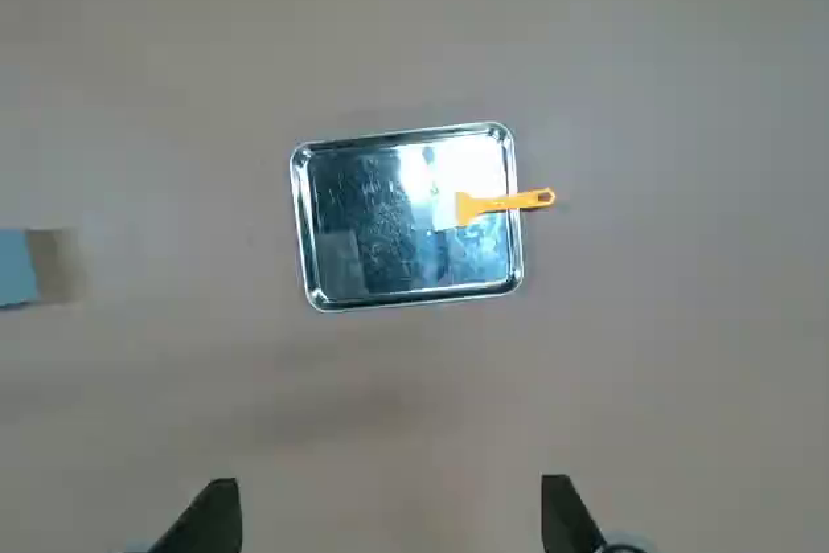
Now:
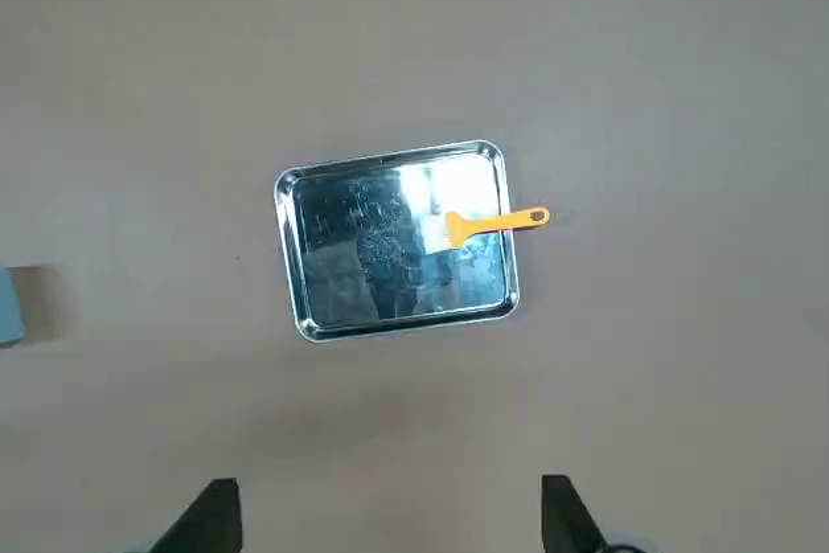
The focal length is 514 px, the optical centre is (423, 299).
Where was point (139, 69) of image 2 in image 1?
[159, 39]
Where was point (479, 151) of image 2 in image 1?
[489, 132]
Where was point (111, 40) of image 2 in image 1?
[133, 9]
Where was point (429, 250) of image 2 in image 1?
[436, 227]
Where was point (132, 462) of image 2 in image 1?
[139, 425]
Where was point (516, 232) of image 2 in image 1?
[522, 212]
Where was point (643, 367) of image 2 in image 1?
[638, 347]
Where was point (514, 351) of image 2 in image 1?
[516, 328]
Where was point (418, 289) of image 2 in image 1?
[425, 264]
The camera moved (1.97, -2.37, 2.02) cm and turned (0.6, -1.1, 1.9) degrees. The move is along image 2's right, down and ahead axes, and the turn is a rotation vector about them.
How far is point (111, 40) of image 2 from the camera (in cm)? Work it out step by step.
Same point in image 1: (133, 9)
Lens distortion: small
With the camera's turn undone = (133, 9) rotated by (-0.6, 1.1, -1.9) degrees = (138, 29)
Parallax in x = 138 - 111 = 27 px
Pixels from centre = 138 - 423 = -285 px
Depth = (focal length · move right - pixels from centre · move ahead) / parallax = (514 · 1.97 - (-285) · 2.02) / 27 = (1012.58 - (-575.7)) / 27 = 1588.28 / 27 = 58.8 cm
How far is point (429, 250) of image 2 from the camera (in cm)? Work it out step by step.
Same point in image 1: (436, 227)
Lens distortion: small
With the camera's turn undone = (436, 227) rotated by (-0.6, 1.1, -1.9) degrees = (444, 232)
Parallax in y = 232 - 250 = -18 px
Pixels from centre = 232 - 299 = -67 px
Depth = (focal length · move down - pixels from centre · move ahead) / parallax = (514 · (-2.37) - (-67) · 2.02) / (-18) = (-1218.18 - (-135.34)) / (-18) = -1082.84 / (-18) = 60.2 cm
